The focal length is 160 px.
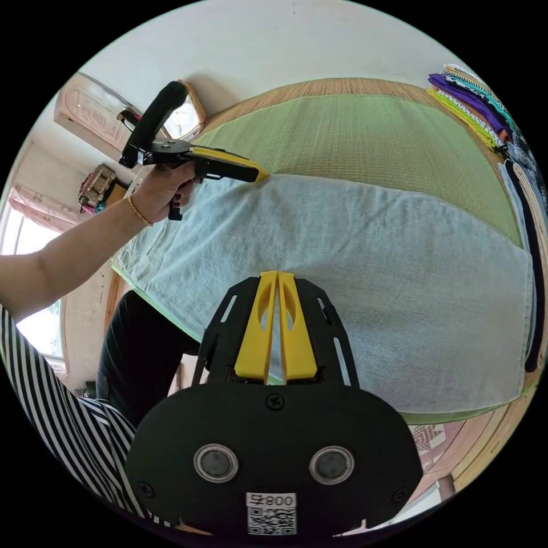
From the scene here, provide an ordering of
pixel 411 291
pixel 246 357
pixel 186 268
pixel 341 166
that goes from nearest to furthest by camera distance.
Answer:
pixel 246 357 < pixel 411 291 < pixel 341 166 < pixel 186 268

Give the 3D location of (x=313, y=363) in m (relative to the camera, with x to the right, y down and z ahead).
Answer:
(0.015, 0.036, 0.063)

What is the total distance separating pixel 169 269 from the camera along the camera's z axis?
1.062 ft

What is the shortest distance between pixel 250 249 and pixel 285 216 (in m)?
0.075

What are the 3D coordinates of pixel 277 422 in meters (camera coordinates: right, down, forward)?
(0.000, 0.045, 0.039)

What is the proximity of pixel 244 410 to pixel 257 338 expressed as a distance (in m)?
0.034

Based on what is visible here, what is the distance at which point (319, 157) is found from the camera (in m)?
0.250

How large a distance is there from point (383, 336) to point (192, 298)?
0.984 ft

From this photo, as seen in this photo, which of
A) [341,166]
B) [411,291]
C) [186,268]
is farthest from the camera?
[186,268]

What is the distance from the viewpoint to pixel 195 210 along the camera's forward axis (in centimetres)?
34.8

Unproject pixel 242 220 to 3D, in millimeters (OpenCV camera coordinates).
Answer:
(-61, -103, 272)

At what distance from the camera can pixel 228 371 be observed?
5.8 cm

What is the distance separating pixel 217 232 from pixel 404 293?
0.313 metres

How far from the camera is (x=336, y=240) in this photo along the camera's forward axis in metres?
0.199

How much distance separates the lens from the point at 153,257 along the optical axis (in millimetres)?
372

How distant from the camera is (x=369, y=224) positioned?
0.185m

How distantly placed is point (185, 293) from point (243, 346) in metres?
0.268

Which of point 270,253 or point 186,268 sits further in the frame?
point 186,268

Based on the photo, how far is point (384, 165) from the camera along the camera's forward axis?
0.194 meters

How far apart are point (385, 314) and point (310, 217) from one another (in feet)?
0.529

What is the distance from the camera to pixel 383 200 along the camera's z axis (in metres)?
0.182

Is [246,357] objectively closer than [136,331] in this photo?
Yes

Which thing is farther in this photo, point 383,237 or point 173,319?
point 173,319
